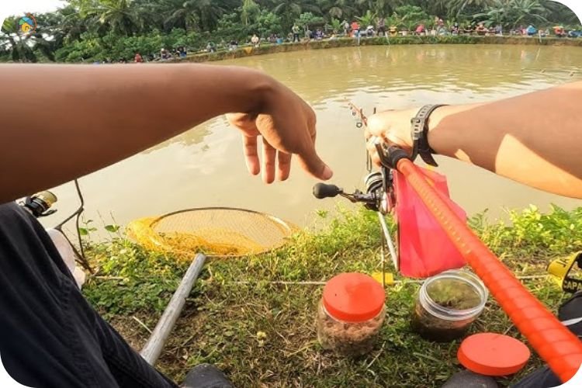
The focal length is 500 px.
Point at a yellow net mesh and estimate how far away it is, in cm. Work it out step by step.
Position in the image: (210, 233)
Opposite edges: (128, 233), (292, 231)
Size in pixels = √((292 − 128)² + (233 − 231)²) = 164 px
Real size ≈ 41.4 cm
Distance from the camera = focal length × real size ÷ size in pixels = 500 × 41.4 ÷ 164 = 126.2 cm
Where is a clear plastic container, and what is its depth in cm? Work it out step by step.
Position in the image: (351, 314)
Opposite edges: (341, 354), (360, 273)
Size in pixels = √((360 − 341)² + (354 − 273)²) = 83 px
Real size ≈ 12.5 cm
Distance from the camera = focal length × real size ÷ size in pixels = 500 × 12.5 ÷ 83 = 75.3 cm
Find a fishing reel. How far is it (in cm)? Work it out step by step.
Position in the image: (367, 198)
Opposite edges: (313, 192), (393, 192)
Size in pixels = 393 − 313 = 80 px
Real size ≈ 11.7 cm
Distance from the camera = focal length × real size ÷ size in pixels = 500 × 11.7 ÷ 80 = 73.1 cm
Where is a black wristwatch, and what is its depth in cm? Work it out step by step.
Position in the image: (422, 135)
Opposite edges: (423, 106), (424, 162)
Size in pixels = √((424 − 423)² + (162 − 106)²) = 56 px
Real size ≈ 6.8 cm
Distance from the camera = focal length × real size ÷ size in pixels = 500 × 6.8 ÷ 56 = 60.7 cm
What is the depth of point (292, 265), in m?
1.03
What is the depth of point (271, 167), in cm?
51.5
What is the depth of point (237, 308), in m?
0.92
